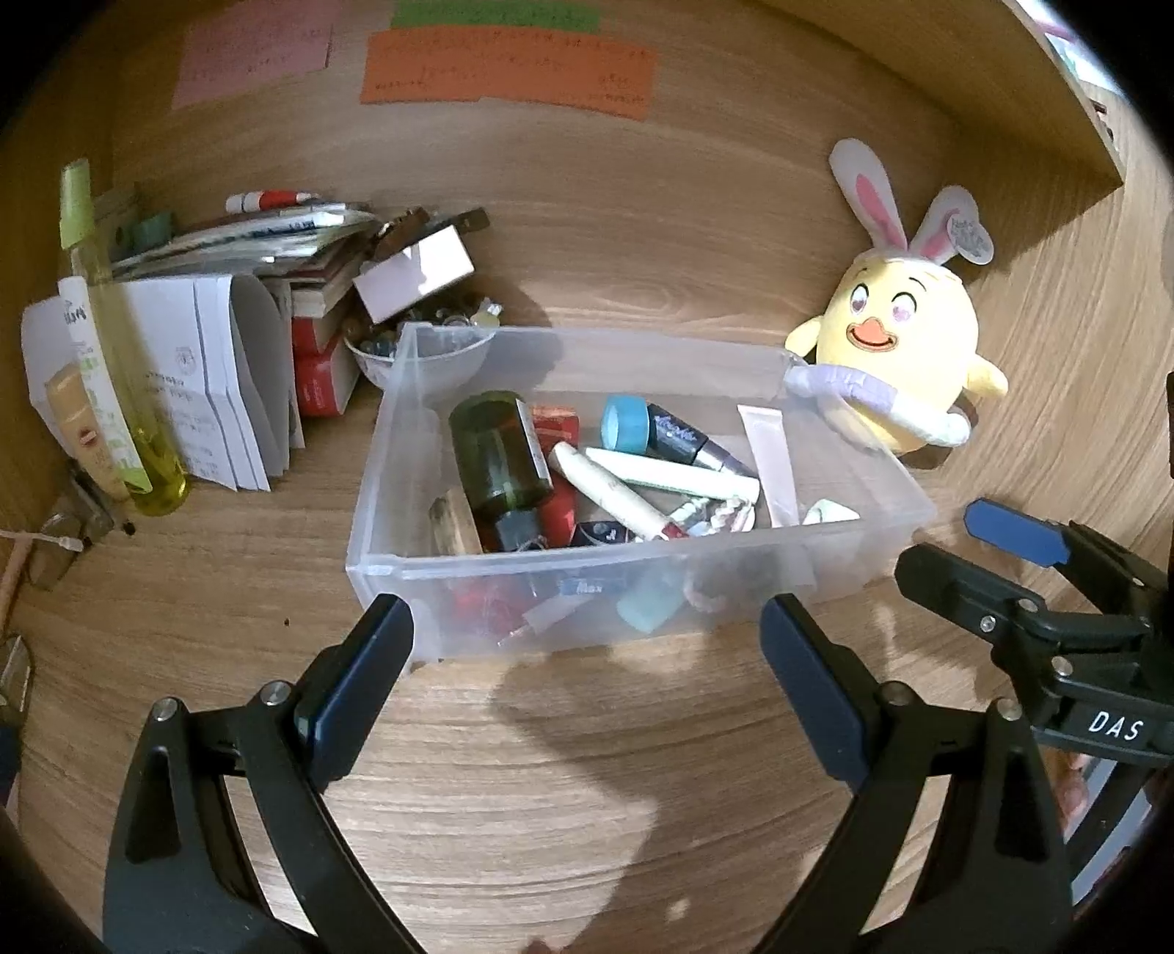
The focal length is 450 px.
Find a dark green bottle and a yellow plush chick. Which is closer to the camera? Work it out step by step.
Dark green bottle: at (503, 468), depth ≈ 19.3 cm
Yellow plush chick: at (899, 319), depth ≈ 27.2 cm
Comparison: 19.3 < 27.2
Closer to the camera: dark green bottle
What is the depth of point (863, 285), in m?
0.299
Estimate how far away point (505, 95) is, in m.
0.229
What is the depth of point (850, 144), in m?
0.258
